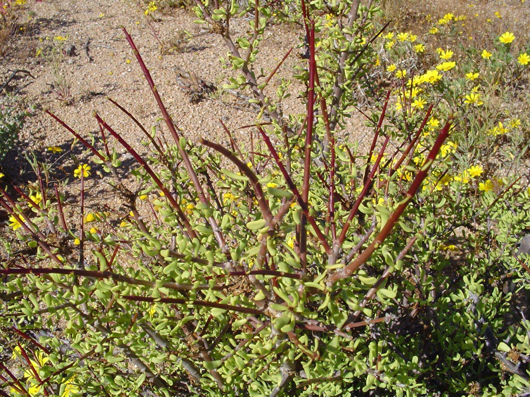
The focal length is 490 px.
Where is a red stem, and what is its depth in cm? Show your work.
Pixel: (396, 212)
Edges: (330, 284), (451, 119)
Size in the image = √((451 − 330)² + (284 − 119)²) = 205 px
True size ≈ 16.5 cm
Distance from the camera = focal length × true size ÷ size in the image = 490 × 16.5 ÷ 205 = 39.4 cm
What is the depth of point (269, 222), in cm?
43.7
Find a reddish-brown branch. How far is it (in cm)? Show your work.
Pixel: (308, 148)
Edges: (302, 267), (304, 6)
Size in the image = √((304 − 302)² + (267 − 6)²) = 261 px
True size ≈ 23.6 cm
Distance from the camera = focal length × true size ÷ size in the image = 490 × 23.6 ÷ 261 = 44.3 cm
